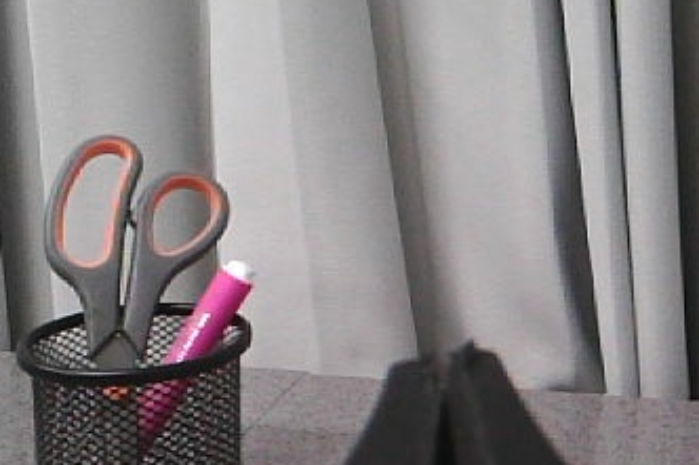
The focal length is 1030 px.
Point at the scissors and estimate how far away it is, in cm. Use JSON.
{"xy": [114, 327], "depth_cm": 44.4}
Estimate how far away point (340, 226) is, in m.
0.637
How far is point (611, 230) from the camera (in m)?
0.622
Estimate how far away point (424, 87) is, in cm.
65.5
